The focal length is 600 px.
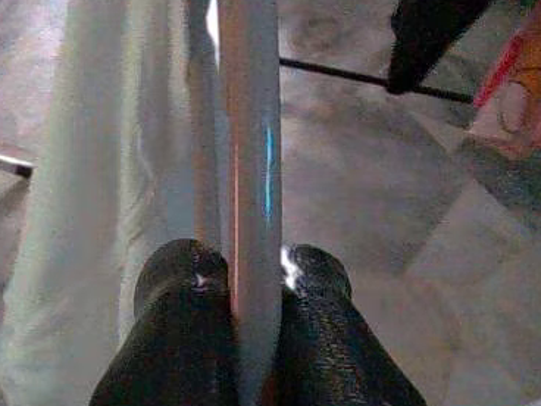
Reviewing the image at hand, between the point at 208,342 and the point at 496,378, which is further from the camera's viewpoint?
the point at 496,378

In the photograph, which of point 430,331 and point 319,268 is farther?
point 430,331

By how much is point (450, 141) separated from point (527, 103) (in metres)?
0.346

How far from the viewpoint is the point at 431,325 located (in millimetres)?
940

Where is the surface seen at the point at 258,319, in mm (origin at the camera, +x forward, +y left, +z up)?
(70, 2, -14)

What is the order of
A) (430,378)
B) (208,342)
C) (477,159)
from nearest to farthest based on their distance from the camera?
(208,342) < (430,378) < (477,159)

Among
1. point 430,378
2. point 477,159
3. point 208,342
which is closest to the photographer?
point 208,342

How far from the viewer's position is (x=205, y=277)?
0.244 feet

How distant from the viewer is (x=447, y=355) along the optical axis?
2.974 feet

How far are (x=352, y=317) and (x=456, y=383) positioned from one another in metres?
0.880

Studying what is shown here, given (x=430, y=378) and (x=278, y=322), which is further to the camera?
(x=430, y=378)

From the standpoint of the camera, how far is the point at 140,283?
0.269 ft

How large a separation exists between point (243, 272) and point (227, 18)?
0.032 metres

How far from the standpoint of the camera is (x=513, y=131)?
0.954 m

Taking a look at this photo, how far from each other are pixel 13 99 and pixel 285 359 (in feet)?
3.971

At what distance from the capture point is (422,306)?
964mm

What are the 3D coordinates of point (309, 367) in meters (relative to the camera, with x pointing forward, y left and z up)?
(0.064, -0.004, -0.018)

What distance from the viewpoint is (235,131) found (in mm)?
75

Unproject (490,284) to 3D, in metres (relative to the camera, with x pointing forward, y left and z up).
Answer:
(1.022, -0.358, -0.136)

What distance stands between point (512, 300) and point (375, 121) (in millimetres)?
469

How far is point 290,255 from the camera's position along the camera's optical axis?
3.21 inches

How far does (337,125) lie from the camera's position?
126.2cm
